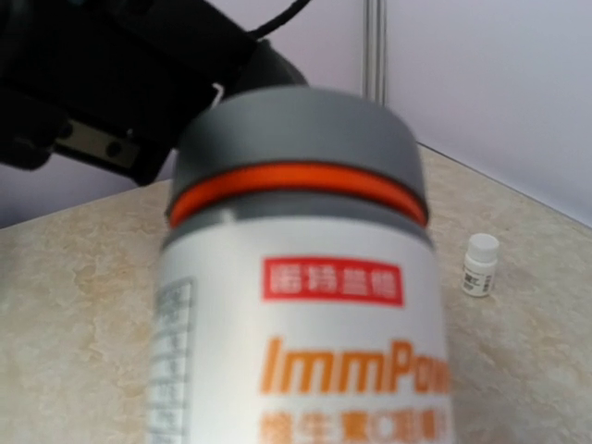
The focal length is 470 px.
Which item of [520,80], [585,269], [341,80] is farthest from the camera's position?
[341,80]

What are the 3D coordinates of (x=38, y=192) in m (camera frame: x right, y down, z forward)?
(-0.394, -0.046, 0.682)

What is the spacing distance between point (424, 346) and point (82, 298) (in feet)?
1.623

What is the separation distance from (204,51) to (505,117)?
2.120 feet

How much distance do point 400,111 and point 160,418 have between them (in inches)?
34.99

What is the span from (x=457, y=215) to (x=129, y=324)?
0.419 meters

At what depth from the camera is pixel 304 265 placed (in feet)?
0.196

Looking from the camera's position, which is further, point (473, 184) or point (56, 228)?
point (473, 184)

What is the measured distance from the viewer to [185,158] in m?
0.079

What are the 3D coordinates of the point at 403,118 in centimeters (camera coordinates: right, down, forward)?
(21.6, -19.9, 88.4)

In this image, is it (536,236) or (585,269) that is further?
(536,236)

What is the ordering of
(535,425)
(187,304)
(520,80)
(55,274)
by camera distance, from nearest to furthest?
1. (187,304)
2. (535,425)
3. (55,274)
4. (520,80)

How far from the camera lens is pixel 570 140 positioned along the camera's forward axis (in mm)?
581

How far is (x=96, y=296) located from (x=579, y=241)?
57.1cm

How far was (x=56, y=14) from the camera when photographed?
111mm

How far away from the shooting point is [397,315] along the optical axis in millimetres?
60

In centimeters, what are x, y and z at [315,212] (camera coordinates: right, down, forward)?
(0.3, -0.1, 6.3)

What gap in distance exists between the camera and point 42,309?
0.471 m

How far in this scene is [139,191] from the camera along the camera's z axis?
70.2 centimetres

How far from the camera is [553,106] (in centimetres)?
58.9

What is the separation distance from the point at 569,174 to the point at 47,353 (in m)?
0.676

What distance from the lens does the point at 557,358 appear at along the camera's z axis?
379 millimetres

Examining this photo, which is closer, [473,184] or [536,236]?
[536,236]
